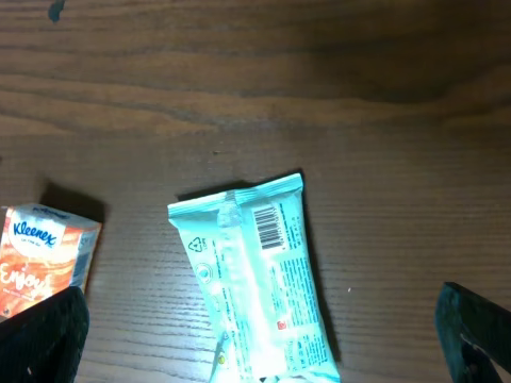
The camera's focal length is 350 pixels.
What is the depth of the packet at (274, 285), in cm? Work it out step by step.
Actual span ≈ 6.6 cm
Edge pixels: (205, 298), (312, 278)
Apparent span = √((312 - 205)² + (298 - 278)²) = 109 px
Distance = focal length × actual span / apparent span = 350 × 6.6 / 109 = 21.2 cm
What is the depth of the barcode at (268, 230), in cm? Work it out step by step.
Actual span ≈ 2.3 cm
Edge pixels: (264, 209), (273, 247)
Apparent span = √((273 - 264)² + (247 - 209)²) = 39 px
Distance = focal length × actual span / apparent span = 350 × 2.3 / 39 = 20.6 cm
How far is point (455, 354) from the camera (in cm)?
8.8
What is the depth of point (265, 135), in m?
0.219
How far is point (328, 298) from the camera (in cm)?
22.3
